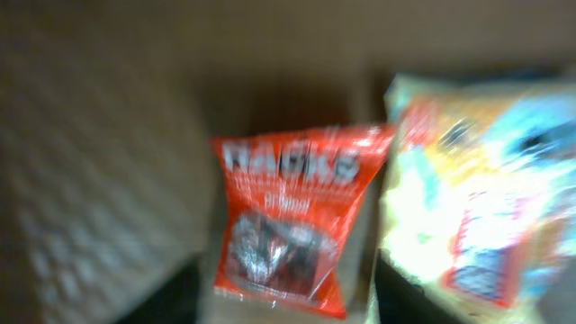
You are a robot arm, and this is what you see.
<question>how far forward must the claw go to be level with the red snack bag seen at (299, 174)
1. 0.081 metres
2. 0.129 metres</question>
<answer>1. 0.081 metres</answer>
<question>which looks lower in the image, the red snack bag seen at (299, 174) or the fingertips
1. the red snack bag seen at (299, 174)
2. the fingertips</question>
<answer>2. the fingertips</answer>
